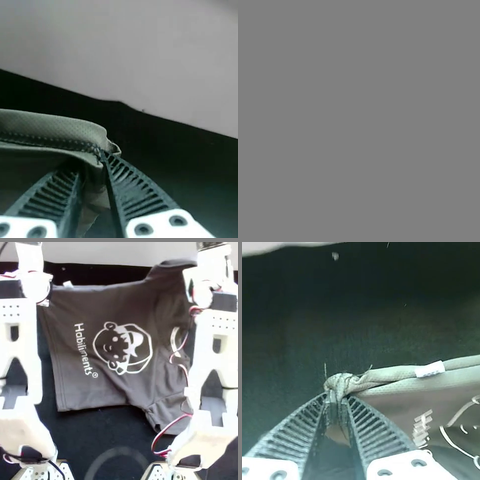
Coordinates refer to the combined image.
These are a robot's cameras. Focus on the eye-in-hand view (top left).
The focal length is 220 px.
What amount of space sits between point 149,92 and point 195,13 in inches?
6.21

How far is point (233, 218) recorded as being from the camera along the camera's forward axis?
0.375 meters

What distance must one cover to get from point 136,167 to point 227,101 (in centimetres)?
24.4

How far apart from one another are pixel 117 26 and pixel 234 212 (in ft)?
1.200

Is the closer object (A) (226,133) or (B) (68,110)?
(B) (68,110)

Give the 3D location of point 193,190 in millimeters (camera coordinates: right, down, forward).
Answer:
(121, 117, 379)

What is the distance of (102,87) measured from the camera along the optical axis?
16.83 inches

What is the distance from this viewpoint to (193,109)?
46.8 centimetres

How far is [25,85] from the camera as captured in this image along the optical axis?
38.5 cm

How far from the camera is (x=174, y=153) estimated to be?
408 mm

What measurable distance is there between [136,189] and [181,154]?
1.093 ft

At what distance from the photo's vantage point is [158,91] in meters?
0.445

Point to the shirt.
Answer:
[25, 134]

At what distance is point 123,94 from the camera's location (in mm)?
437

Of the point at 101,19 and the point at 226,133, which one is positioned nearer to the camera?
the point at 101,19

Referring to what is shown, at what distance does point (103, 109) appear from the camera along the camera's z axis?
0.411 m

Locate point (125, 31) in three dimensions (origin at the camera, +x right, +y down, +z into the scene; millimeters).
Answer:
(12, -153, 394)
